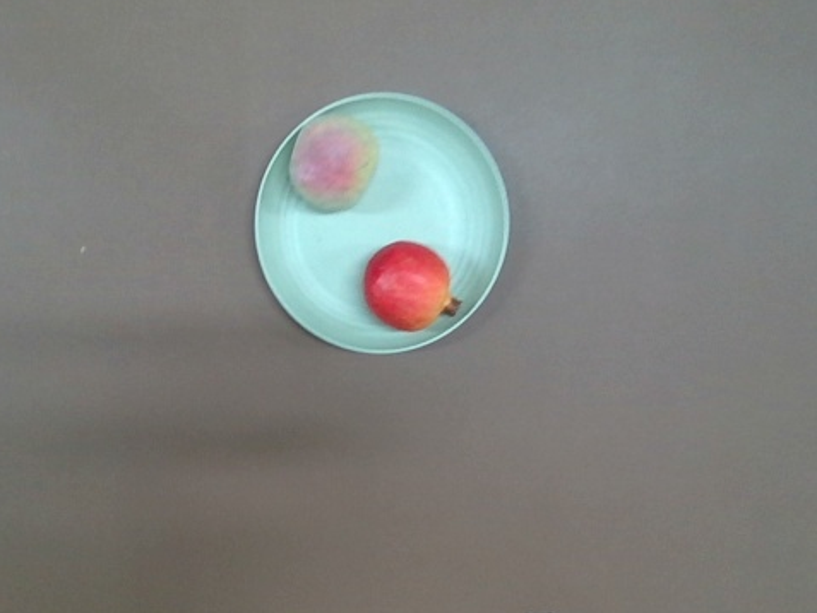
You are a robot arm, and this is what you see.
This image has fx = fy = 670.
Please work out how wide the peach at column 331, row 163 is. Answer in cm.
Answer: about 6.5 centimeters
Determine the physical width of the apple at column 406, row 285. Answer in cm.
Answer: about 7.3 centimeters
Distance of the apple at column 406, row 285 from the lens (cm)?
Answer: about 54.8 centimeters
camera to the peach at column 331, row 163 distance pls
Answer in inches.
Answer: about 20.8 inches
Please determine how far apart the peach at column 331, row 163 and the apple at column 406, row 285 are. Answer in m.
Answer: about 0.114 meters
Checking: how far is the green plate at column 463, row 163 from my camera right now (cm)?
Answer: about 58.2 centimeters
